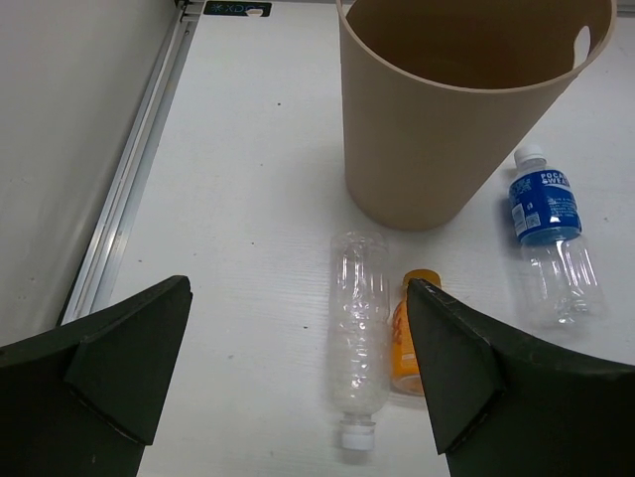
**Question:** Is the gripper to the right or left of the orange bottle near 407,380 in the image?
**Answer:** left

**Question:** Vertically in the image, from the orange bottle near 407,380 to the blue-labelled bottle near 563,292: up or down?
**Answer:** up

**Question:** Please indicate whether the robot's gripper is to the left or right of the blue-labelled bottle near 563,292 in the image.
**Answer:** left

